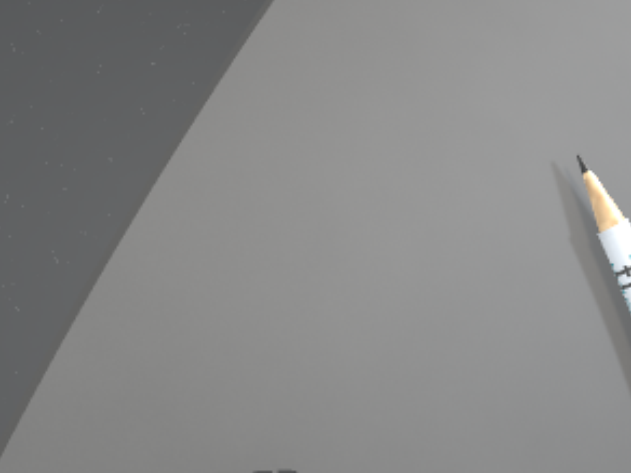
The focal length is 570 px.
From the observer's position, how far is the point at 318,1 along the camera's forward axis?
0.435 feet

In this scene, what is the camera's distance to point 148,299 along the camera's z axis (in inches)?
3.88

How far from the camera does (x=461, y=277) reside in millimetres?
120

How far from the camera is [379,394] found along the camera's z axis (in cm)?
10.6

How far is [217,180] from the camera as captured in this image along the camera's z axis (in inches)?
4.32

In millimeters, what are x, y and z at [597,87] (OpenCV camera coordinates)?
(87, -45, 157)

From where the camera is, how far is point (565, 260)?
0.429ft

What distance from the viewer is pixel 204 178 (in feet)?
0.358

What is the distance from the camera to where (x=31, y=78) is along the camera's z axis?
0.923m

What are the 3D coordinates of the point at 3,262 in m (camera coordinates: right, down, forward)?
(-0.496, 0.043, 0.815)

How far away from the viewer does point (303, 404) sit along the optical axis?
101 mm
